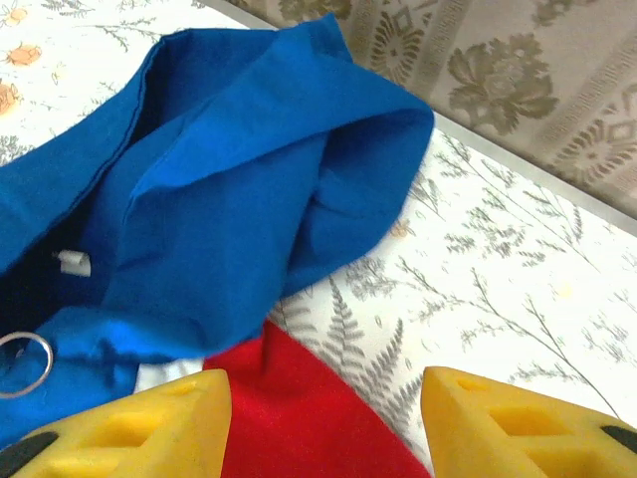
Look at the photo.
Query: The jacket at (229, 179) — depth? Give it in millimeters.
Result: Roughly 180 mm.
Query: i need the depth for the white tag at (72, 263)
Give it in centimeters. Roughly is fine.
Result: About 18 cm from the camera.
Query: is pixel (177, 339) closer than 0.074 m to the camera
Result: No.
